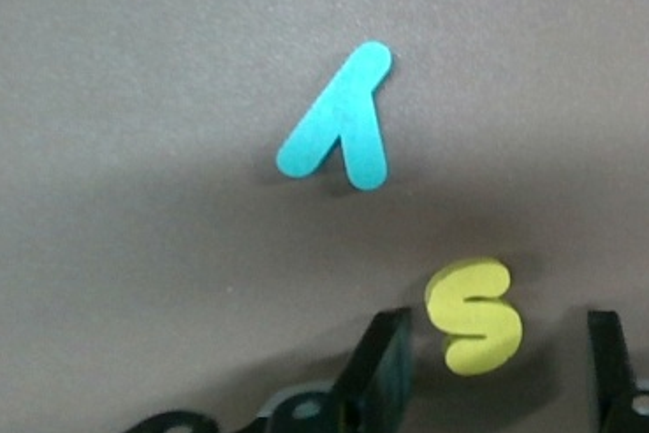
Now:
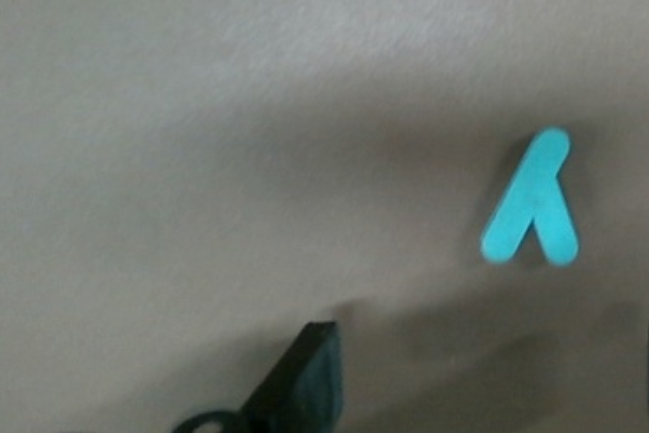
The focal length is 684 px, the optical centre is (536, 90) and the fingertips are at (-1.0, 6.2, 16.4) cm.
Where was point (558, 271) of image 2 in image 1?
[363, 198]
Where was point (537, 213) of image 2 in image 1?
[344, 130]
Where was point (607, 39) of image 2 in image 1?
out of view
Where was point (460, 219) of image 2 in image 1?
[260, 127]
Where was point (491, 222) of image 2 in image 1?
[292, 133]
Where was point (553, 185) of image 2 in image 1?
[366, 103]
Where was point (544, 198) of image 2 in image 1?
[354, 115]
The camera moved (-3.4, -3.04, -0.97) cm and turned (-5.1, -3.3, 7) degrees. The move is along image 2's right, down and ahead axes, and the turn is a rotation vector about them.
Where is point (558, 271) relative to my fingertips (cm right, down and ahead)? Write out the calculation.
Match in image 1: (363, 198)
Lens distortion: small
Without the rotation = (363, 198) rotated by (5.1, 3.3, -7) degrees = (416, 153)
Parallax in x = 416 - 558 = -142 px
Pixels from centre = 416 - 536 = -120 px
Depth = (focal length * move right - pixels from centre * move ahead) / parallax = (684 * (-3.4) - (-120) * (-0.97)) / (-142) = (-2325.6 - 116.4) / (-142) = -2442 / (-142) = 17.2 cm
Right of the camera = (x - centre x) * depth / focal length = (558 - 536) * 17.2 / 684 = 0.6 cm
Down from the camera = (y - centre y) * depth / focal length = (271 - 90) * 17.2 / 684 = 4.6 cm
Offset = (right, down, depth) - fingertips = (0.6, 4.6, 17.2) - (-1.0, 6.2, 16.4) = (1.6, -1.6, 0.8) cm
Would closing now pinch that exact spot? maybe
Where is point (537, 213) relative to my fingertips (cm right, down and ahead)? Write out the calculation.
Match in image 1: (344, 130)
Lens distortion: small
Without the rotation = (344, 130) rotated by (5.1, 3.3, -7) degrees = (389, 89)
Parallax in x = 389 - 537 = -148 px
Pixels from centre = 389 - 536 = -147 px
Depth = (focal length * move right - pixels from centre * move ahead) / parallax = (684 * (-3.4) - (-147) * (-0.97)) / (-148) = (-2325.6 - 142.59) / (-148) = -2468.19 / (-148) = 16.7 cm
Right of the camera = (x - centre x) * depth / focal length = (537 - 536) * 16.7 / 684 = 0.0 cm
Down from the camera = (y - centre y) * depth / focal length = (213 - 90) * 16.7 / 684 = 3.0 cm
Offset = (right, down, depth) - fingertips = (0.0, 3.0, 16.7) - (-1.0, 6.2, 16.4) = (1.0, -3.2, 0.3) cm
Would closing now pinch that exact spot? no
